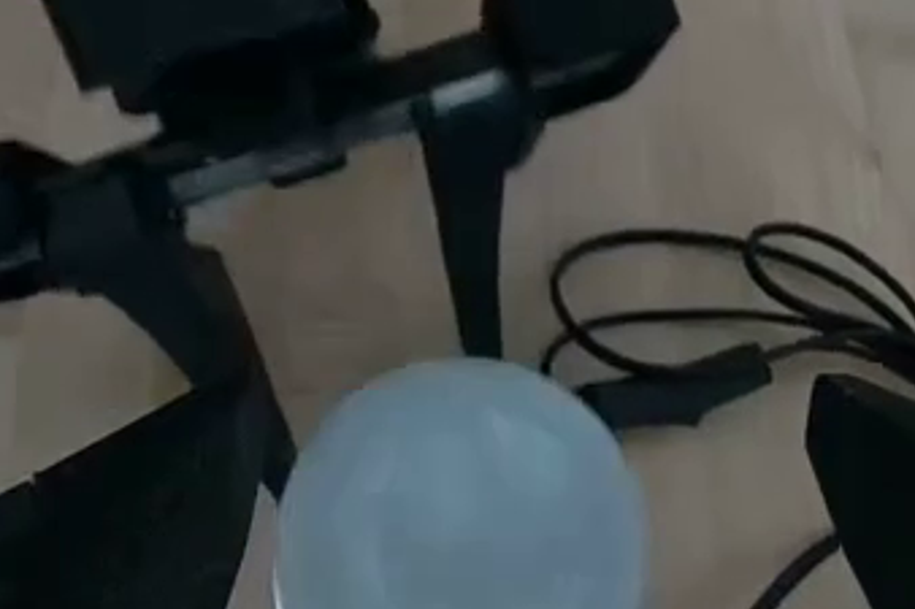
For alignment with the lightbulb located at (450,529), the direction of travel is left.
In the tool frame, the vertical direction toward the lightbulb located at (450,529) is down.
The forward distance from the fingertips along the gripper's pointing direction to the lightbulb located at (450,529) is 1.1 centimetres.
